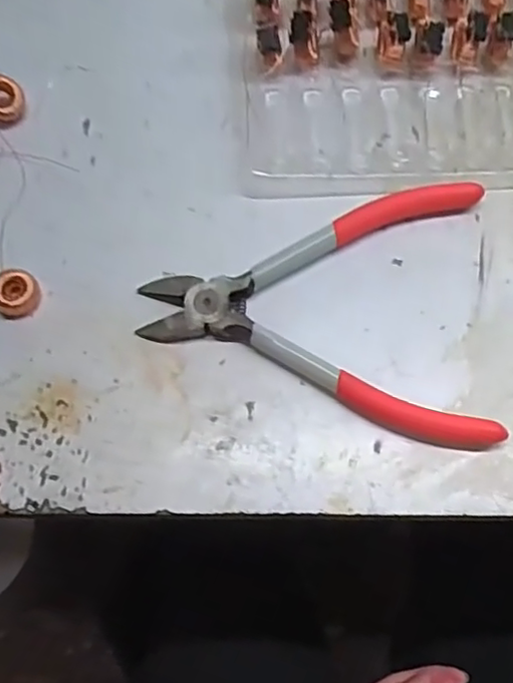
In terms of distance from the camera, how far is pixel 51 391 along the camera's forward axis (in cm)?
26.2

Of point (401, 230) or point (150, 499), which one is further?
point (401, 230)

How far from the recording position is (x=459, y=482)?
0.242m

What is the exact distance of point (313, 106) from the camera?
0.311 metres

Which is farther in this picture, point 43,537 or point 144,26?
point 43,537

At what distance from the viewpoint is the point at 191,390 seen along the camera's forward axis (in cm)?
26.0

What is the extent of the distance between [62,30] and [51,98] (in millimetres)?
39

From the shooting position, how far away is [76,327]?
0.894ft

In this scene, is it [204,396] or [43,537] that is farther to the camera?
[43,537]

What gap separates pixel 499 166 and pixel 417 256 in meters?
0.060

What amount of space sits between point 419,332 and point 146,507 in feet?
0.432

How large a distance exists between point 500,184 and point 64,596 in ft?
2.948

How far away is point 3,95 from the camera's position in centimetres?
31.4

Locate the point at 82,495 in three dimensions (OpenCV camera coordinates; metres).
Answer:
(-0.066, 0.060, 0.244)

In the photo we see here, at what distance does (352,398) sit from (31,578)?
82.5 cm

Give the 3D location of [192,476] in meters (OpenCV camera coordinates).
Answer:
(-0.025, 0.053, 0.245)

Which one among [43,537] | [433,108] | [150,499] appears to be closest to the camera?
[150,499]

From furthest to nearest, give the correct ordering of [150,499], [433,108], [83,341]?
[433,108] → [83,341] → [150,499]

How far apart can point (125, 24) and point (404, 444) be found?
0.241 metres

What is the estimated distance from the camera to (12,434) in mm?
255

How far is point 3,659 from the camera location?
0.935 meters

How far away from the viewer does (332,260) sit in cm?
27.8

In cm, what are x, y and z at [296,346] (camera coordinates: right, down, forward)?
(1.7, 0.3, 26.0)
